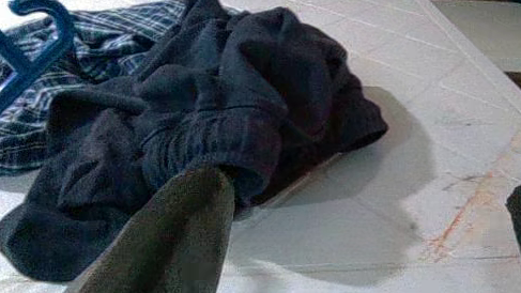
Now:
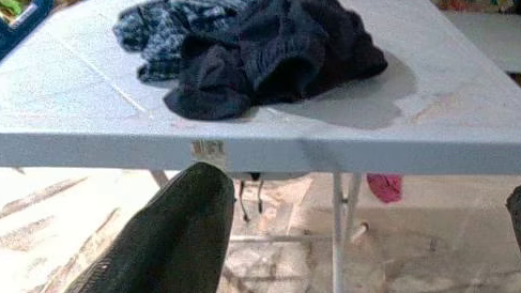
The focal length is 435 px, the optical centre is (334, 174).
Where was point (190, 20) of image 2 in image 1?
[80, 58]
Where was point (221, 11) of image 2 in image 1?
[129, 42]
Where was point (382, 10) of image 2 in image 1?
[369, 15]
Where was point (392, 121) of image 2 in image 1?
[403, 255]
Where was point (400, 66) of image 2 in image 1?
[405, 118]
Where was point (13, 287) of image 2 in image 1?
out of view
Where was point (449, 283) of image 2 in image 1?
out of view
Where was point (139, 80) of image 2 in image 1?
out of view
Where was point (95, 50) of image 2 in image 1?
out of view
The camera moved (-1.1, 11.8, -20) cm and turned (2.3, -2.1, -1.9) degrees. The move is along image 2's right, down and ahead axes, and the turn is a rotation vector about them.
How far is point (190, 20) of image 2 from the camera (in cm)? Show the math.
Same point in image 1: (80, 58)
Lens distortion: small
Without the rotation = (80, 58) rotated by (-2.3, 2.1, 1.9) degrees = (107, 71)
Disparity in x = 107 - 190 = -83 px
Pixels from centre = 107 - 334 = -227 px
Depth = (focal length * move right - pixels from centre * move ahead) / disparity = (435 * (-1.1) - (-227) * (-20)) / (-83) = (-478.5 - 4540) / (-83) = -5018.5 / (-83) = 60.5 cm
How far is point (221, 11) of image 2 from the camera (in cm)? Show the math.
Same point in image 1: (129, 42)
Lens distortion: small
Without the rotation = (129, 42) rotated by (-2.3, 2.1, 1.9) degrees = (154, 57)
Disparity in x = 154 - 221 = -67 px
Pixels from centre = 154 - 334 = -180 px
Depth = (focal length * move right - pixels from centre * move ahead) / disparity = (435 * (-1.1) - (-180) * (-20)) / (-67) = (-478.5 - 3600) / (-67) = -4078.5 / (-67) = 60.9 cm
